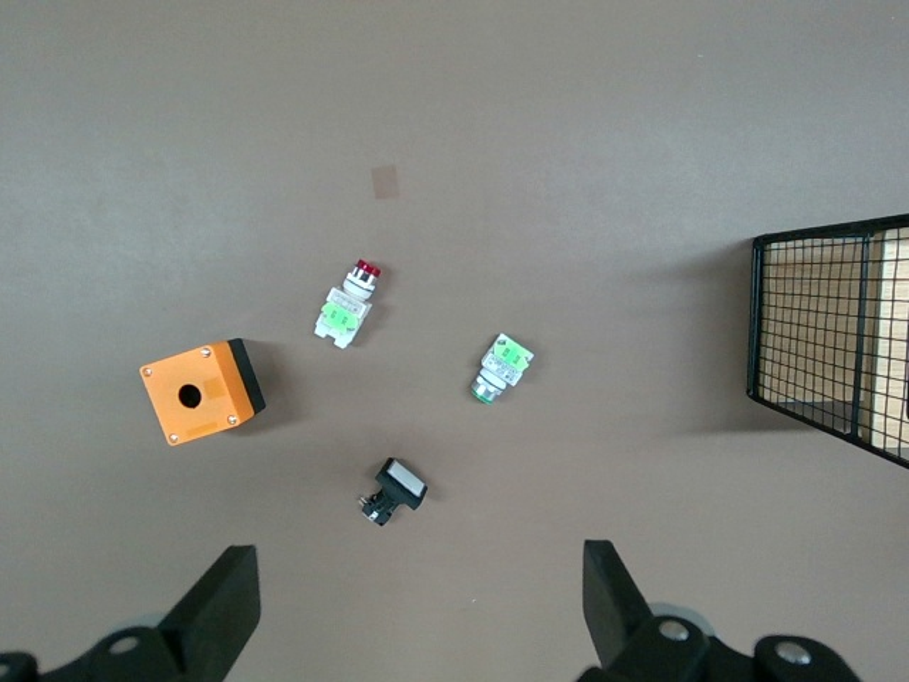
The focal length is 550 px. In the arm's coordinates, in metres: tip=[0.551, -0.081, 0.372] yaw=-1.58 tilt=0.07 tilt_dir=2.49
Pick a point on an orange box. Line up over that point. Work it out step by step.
Orange box: pixel (203, 390)
Spot straight below the gripper: (464, 355)
Error right in the picture ≈ -0.229 m
Error up in the picture ≈ -0.017 m
Picture right, in the arm's axes = (cos(yaw), sin(yaw)) = (cos(-1.58), sin(-1.58)) = (-0.009, -1.000)
Picture up, in the arm's axes = (-sin(yaw), cos(yaw)) = (1.000, -0.009)
Move = error right * picture right + error up * picture up = -0.229 * (-0.009, -1.000) + (-0.017) * (1.000, -0.009) = (-0.015, 0.229) m
New position = tip + move = (0.551, -0.081) + (-0.015, 0.229) = (0.536, 0.148) m
Length of the move = sqrt((-0.015)^2 + 0.229^2) = 0.229 m
Lined up to begin with (within 0.02 m)? 0.229 >= 0.02, so no
